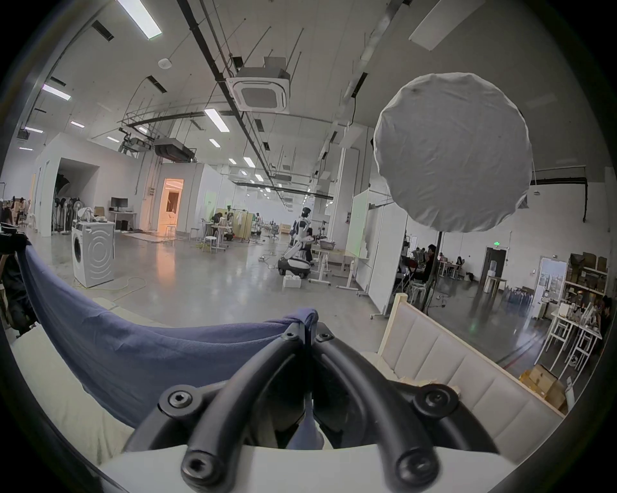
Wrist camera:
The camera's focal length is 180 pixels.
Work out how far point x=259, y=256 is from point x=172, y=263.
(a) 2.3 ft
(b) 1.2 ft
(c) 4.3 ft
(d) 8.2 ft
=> d
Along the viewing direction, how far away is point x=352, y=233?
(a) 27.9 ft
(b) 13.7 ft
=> b
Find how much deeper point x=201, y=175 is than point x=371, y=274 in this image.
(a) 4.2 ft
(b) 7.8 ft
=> b
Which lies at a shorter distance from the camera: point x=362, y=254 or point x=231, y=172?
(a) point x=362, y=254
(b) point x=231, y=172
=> a
